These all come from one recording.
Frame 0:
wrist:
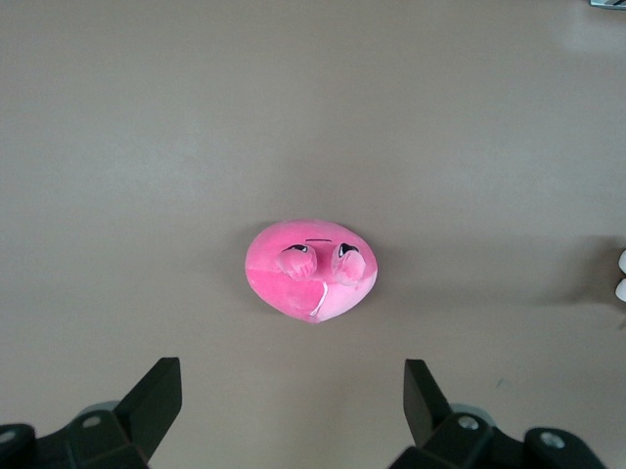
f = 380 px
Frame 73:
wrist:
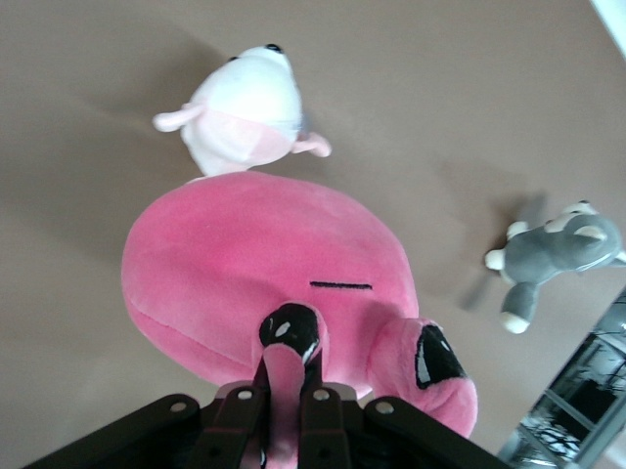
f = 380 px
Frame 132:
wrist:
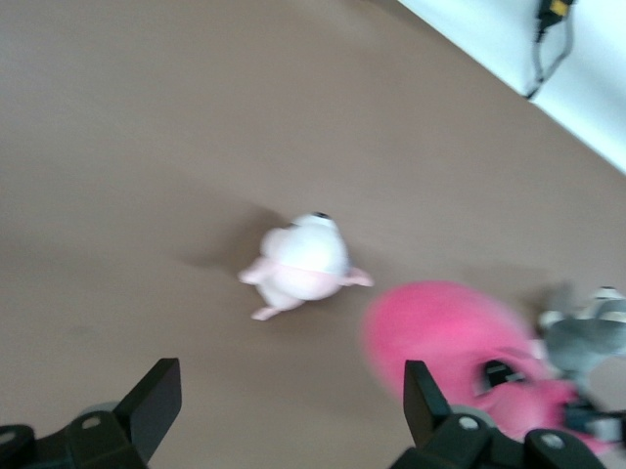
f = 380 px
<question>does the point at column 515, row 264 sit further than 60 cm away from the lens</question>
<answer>Yep.</answer>
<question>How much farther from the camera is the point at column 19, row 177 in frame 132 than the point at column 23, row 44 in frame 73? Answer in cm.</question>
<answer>11.0 cm.</answer>
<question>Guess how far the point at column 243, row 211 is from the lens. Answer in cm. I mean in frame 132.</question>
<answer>57.9 cm.</answer>
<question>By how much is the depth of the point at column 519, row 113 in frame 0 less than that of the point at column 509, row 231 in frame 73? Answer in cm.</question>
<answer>10.9 cm.</answer>
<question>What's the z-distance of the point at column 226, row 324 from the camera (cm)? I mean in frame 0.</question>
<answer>63.0 cm.</answer>
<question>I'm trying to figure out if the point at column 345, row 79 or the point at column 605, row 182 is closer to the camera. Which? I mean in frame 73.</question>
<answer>The point at column 345, row 79.</answer>
